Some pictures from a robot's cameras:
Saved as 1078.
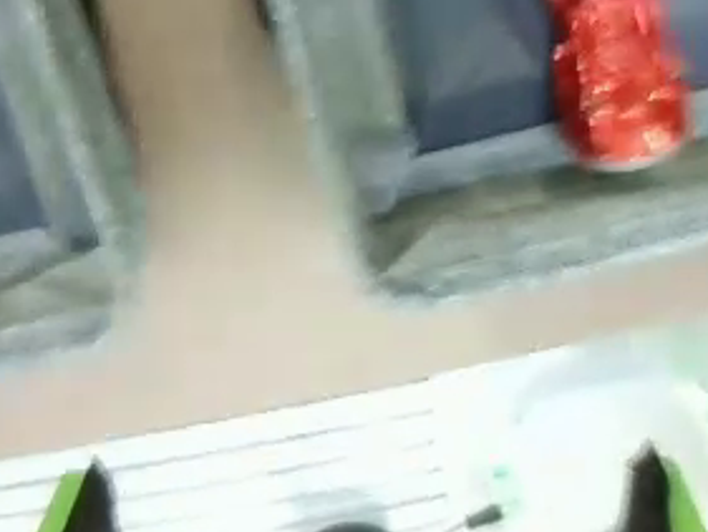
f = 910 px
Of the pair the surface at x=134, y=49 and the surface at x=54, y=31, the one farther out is the surface at x=134, y=49.
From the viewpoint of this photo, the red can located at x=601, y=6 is 32.7 centimeters away.
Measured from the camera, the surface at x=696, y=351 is 65.3 centimeters away.
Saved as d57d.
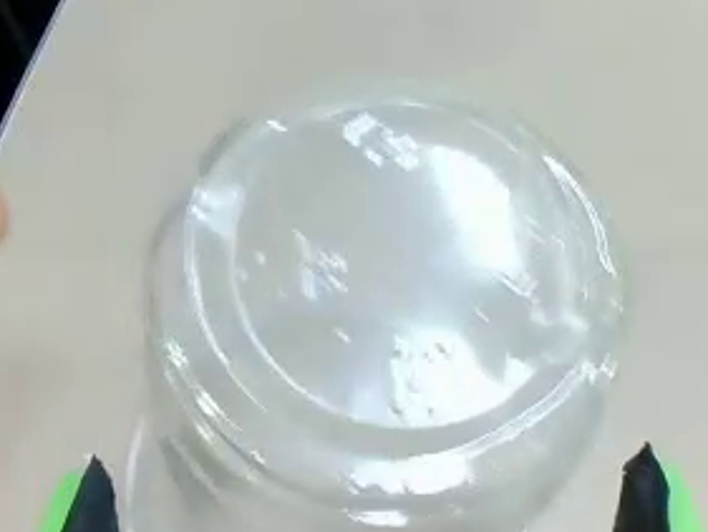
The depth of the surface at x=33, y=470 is 18.9 centimeters.
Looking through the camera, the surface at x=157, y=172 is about 22.9 centimeters away.
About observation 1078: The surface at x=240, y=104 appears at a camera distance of 37.8 centimeters.
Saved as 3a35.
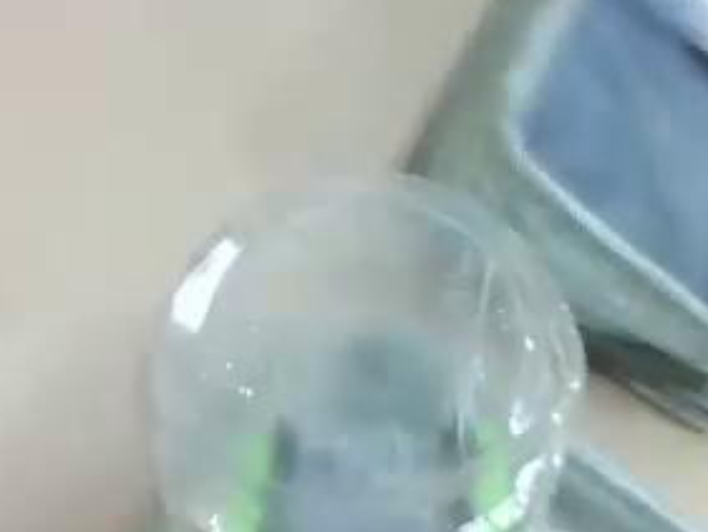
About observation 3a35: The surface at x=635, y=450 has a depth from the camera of 42.5 centimeters.
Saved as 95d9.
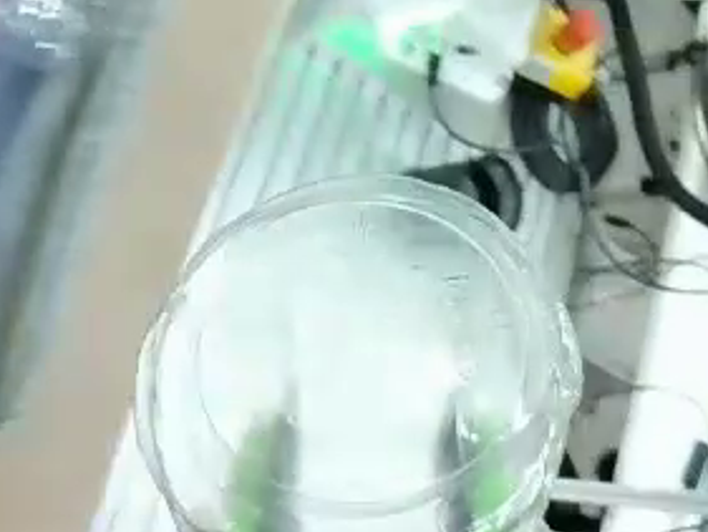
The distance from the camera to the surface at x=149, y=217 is 53.4 centimeters.
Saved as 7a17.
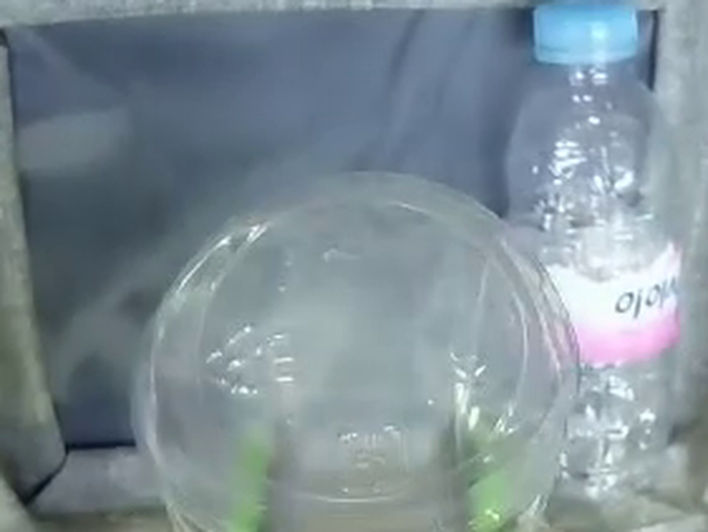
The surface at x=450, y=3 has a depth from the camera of 27.6 centimeters.
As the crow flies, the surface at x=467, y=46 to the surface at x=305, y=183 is 6.8 centimeters.
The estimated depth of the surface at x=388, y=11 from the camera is 27.5 centimeters.
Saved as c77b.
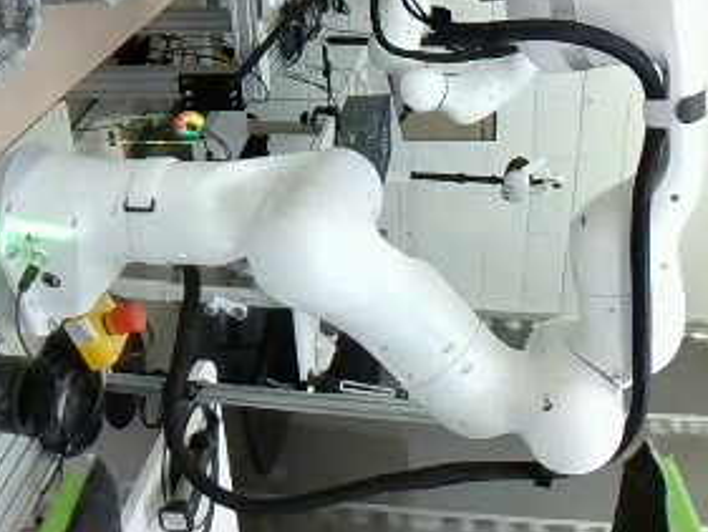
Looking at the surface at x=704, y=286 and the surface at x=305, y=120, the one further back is the surface at x=704, y=286.
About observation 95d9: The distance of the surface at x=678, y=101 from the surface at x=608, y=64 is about 10.7 centimeters.
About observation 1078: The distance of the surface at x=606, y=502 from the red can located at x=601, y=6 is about 34.4 centimeters.
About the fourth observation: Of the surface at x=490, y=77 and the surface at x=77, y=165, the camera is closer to the surface at x=77, y=165.
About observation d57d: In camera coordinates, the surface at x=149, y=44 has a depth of 24.9 centimeters.
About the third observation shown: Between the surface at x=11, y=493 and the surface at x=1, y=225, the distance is 10.6 centimeters.
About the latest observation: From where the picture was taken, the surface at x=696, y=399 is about 373.2 centimeters away.
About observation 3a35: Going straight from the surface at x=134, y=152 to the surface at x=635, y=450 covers 27.1 centimeters.
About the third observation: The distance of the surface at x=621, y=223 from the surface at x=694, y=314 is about 10.6 centimeters.
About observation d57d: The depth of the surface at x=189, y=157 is 23.2 centimeters.
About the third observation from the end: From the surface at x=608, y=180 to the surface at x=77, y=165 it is 75.5 centimeters.
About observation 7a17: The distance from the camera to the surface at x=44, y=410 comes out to 30.7 centimeters.
